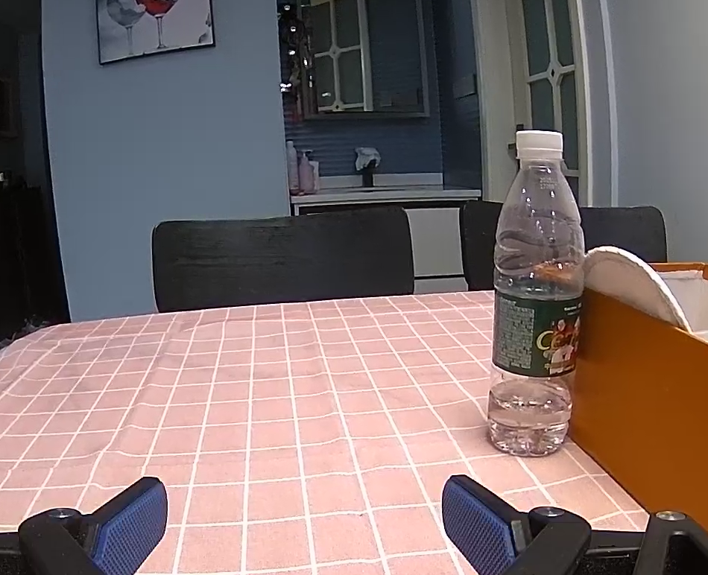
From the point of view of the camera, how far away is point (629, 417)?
1.031 ft

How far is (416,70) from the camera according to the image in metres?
2.506

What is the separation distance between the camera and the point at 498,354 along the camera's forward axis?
370 millimetres

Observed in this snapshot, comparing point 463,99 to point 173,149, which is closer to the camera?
point 173,149

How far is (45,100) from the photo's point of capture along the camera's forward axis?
1.789 m

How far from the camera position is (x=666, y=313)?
28.1 centimetres

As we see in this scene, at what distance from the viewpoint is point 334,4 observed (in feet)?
7.708

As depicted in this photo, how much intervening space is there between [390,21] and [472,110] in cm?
63.7

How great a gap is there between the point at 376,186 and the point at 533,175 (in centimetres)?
228.1

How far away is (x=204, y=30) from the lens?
181.5 cm

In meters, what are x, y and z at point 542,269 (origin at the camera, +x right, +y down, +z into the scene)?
(0.119, -0.013, 0.339)

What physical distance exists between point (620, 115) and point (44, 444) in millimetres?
1392

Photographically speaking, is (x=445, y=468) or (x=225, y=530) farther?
(x=445, y=468)

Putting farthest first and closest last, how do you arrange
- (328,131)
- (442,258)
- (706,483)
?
(328,131) > (442,258) > (706,483)

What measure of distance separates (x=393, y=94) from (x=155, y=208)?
4.060ft

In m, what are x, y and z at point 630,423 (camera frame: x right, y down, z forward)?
(0.175, 0.080, 0.312)

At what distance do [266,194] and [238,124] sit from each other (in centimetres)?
27.4

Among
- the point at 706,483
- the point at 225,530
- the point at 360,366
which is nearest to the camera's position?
the point at 706,483

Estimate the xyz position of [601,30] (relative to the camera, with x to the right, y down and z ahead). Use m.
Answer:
(0.644, -0.674, 1.238)

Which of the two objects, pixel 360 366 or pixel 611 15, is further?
pixel 611 15

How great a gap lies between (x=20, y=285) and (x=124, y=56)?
1835 millimetres

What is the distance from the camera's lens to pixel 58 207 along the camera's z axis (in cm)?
188.8

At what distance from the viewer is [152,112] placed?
73.36 inches
